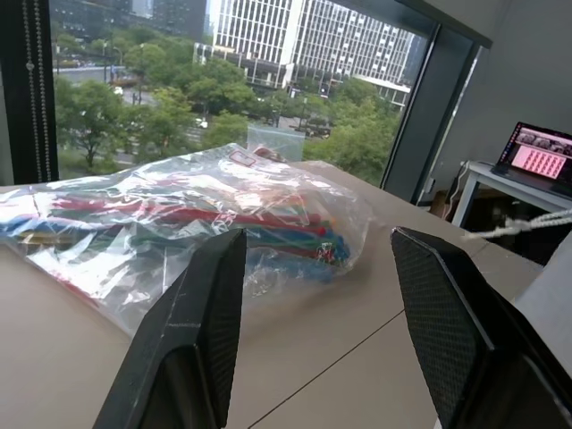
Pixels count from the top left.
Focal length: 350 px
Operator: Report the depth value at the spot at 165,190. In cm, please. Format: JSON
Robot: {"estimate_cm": 37.1}
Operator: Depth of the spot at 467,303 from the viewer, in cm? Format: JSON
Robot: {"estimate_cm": 6.6}
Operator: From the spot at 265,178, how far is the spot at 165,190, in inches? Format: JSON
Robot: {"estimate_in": 5.8}
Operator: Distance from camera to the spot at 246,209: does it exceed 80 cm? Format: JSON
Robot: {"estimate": false}
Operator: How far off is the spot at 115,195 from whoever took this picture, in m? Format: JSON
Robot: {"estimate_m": 0.352}
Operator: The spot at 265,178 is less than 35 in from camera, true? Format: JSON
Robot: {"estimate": true}
